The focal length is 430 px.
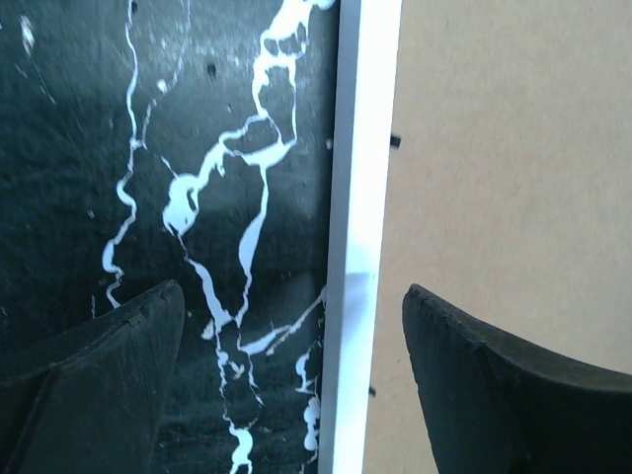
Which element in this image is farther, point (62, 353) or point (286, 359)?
point (286, 359)

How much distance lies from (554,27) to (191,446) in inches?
9.09

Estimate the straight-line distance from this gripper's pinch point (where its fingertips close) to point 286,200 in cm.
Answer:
3.4

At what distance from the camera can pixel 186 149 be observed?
5.48 inches

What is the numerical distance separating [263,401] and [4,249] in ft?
0.367

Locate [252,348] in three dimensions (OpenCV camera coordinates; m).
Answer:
(-0.026, 0.044, 0.170)

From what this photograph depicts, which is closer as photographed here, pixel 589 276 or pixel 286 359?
pixel 286 359

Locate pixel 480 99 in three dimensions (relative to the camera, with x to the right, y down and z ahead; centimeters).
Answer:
(6.8, -5.7, 17.8)

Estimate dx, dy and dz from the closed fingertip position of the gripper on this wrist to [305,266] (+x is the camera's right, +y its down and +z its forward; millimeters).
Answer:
(4, -8, 21)

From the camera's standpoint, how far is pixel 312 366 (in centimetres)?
18.5

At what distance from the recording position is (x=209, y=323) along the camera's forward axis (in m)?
0.159

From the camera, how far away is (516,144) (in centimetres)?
19.2

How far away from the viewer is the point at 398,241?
0.182m

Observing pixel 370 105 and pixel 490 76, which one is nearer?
pixel 370 105

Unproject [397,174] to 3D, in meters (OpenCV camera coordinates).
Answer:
(0.032, -0.025, 0.173)

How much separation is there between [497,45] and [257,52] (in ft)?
0.328

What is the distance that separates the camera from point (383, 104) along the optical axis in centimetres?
15.8

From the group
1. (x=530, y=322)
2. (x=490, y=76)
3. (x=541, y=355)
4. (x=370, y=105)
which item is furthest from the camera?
(x=530, y=322)

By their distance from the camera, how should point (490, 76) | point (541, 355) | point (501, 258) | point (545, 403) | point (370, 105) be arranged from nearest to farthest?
point (545, 403)
point (541, 355)
point (370, 105)
point (490, 76)
point (501, 258)

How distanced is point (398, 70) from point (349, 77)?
0.021 metres

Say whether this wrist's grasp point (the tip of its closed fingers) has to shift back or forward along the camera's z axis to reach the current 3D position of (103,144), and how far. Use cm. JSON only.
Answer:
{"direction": "back", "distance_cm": 2.1}

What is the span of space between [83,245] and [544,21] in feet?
0.651

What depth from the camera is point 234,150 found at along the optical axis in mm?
146

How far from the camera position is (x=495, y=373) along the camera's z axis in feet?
0.267

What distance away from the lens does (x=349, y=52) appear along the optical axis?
0.496 ft

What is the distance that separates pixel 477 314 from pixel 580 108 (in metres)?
0.107

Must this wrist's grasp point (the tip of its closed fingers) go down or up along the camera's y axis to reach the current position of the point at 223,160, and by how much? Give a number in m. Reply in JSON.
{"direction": "up", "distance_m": 0.045}
